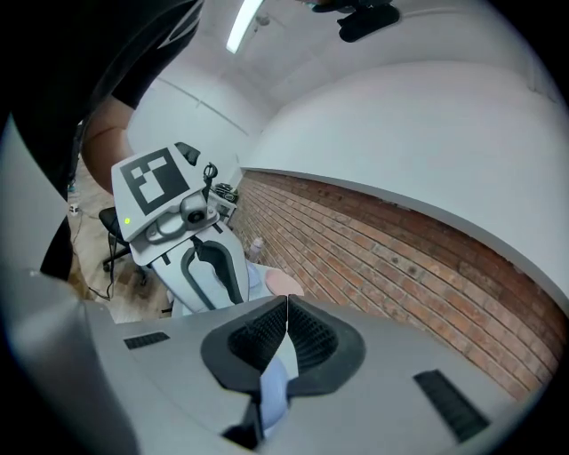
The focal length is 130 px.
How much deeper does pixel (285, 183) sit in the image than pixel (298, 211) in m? 0.310 meters
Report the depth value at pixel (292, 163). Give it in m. 1.171 meters
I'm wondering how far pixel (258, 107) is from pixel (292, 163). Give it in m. 2.786 meters
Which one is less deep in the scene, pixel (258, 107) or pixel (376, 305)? Pixel (376, 305)
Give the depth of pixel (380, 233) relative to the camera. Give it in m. 0.596 meters
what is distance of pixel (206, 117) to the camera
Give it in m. 2.159 meters
